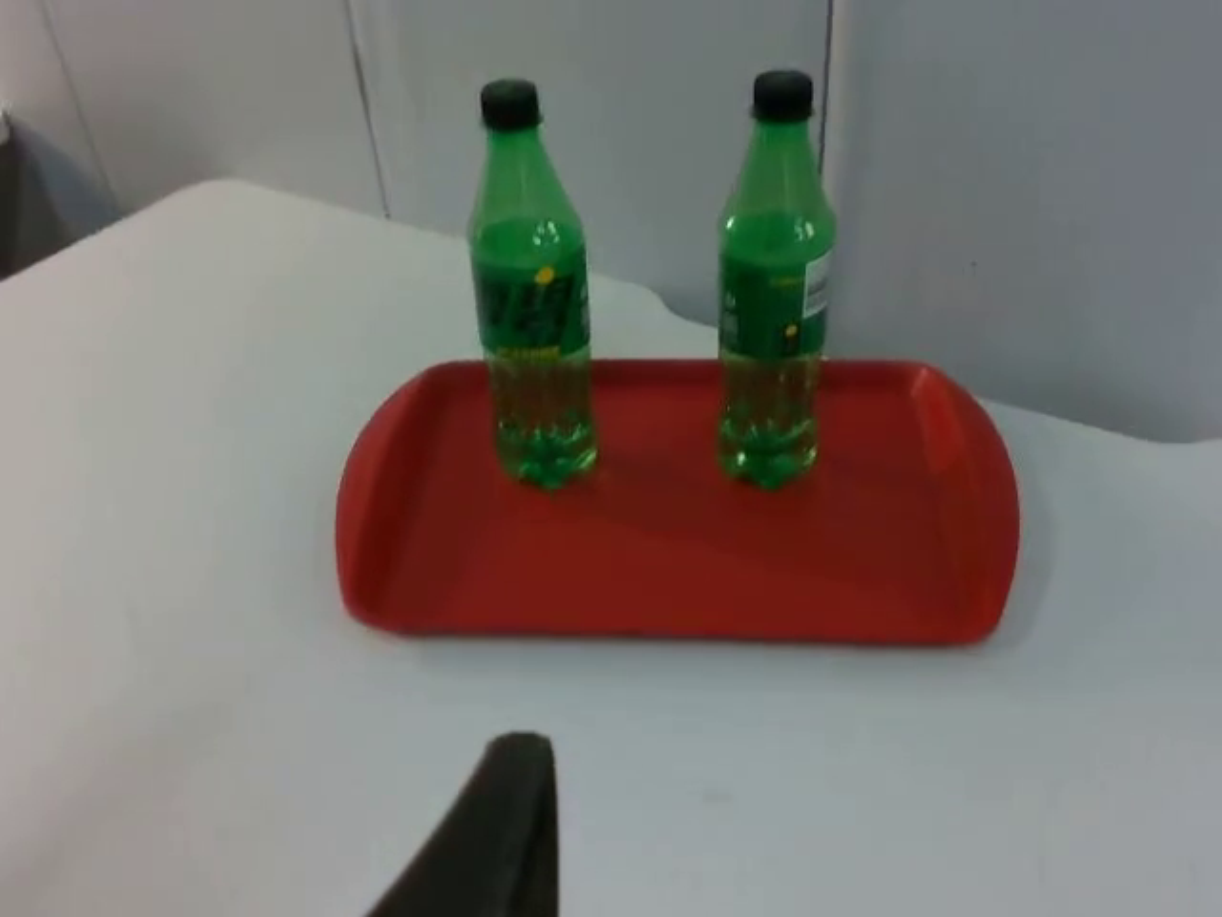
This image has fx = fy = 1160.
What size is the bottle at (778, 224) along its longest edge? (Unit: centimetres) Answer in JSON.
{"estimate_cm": 24.0}
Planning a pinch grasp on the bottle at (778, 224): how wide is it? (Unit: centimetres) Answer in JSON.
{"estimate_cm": 5.7}
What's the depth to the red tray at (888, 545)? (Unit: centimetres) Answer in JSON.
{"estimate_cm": 65.7}
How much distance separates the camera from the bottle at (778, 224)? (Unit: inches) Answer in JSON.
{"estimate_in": 23.5}
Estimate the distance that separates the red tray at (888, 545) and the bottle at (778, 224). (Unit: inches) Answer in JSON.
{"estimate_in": 7.5}
